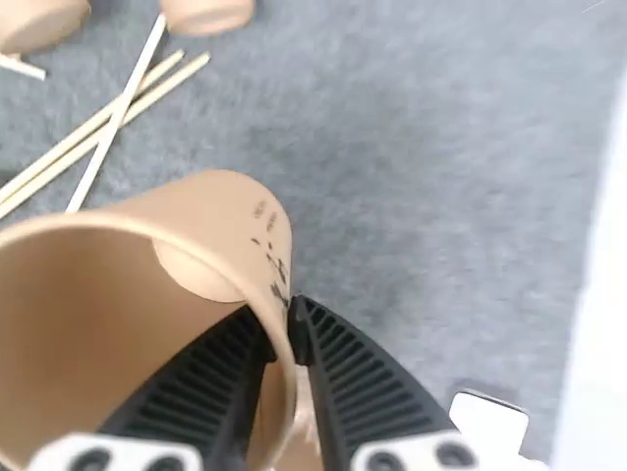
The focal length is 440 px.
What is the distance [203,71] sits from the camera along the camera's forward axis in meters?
0.30

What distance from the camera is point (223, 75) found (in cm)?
30.4

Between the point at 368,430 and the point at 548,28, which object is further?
the point at 548,28

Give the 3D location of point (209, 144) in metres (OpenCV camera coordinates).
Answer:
(-0.070, -0.062, 0.302)

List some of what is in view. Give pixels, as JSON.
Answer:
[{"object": "brown paper cup", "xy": [107, 293]}]

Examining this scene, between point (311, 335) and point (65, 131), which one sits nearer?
point (311, 335)

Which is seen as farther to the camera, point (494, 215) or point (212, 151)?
point (494, 215)

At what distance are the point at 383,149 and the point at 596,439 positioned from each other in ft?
1.25

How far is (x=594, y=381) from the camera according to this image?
1.485 ft

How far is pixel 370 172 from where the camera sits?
1.144ft

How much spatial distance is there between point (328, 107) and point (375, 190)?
7.3cm

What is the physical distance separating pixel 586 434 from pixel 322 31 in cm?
46.4

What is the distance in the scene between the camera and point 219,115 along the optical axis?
0.997 feet

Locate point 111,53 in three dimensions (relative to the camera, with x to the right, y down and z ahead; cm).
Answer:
(-12.5, -11.3, 27.9)

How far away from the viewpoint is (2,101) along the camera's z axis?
10.16 inches

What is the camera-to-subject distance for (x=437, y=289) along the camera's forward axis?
1.236 ft

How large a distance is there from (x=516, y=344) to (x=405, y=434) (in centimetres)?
37.7

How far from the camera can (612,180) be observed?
0.45m
